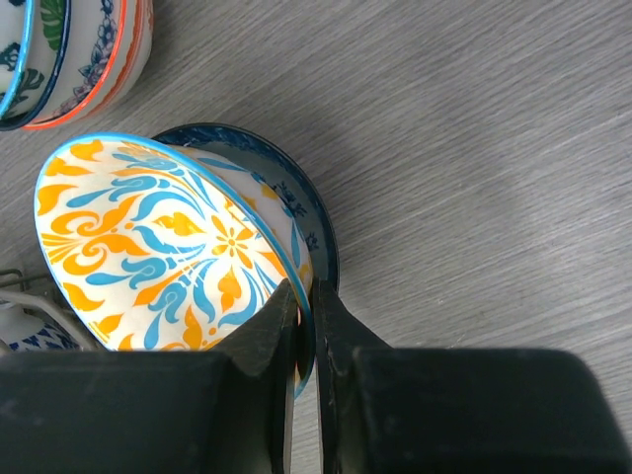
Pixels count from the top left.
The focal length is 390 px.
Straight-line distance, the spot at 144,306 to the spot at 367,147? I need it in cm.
I'd say 13.2 centimetres.

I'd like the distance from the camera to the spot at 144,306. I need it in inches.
Roughly 7.0 inches from the viewpoint.

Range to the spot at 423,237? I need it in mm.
About 196 millimetres.

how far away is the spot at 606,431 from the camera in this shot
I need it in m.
Roughly 0.030 metres from the viewpoint.

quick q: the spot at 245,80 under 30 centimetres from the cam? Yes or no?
yes

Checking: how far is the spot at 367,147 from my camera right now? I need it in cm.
Roughly 19.7 centimetres.

